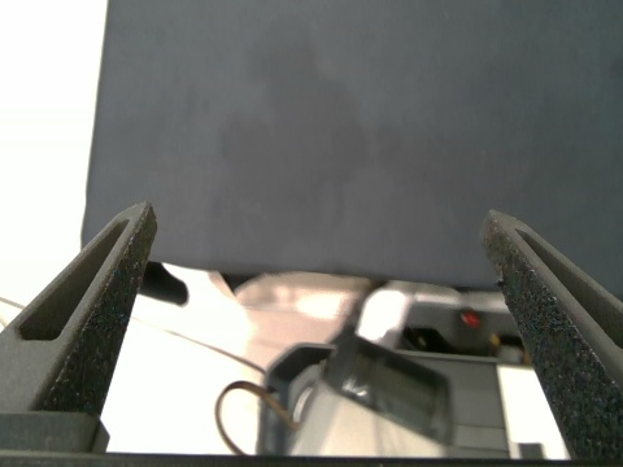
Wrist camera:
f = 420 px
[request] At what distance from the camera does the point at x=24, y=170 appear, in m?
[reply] 0.382 m
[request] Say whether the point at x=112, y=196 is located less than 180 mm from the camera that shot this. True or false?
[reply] false
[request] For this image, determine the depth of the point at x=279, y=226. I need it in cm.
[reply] 38.0 cm
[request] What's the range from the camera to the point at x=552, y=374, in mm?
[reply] 95 mm
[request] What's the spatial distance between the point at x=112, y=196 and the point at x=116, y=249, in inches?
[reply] 12.0 in
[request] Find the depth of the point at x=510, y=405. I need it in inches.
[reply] 16.1 in
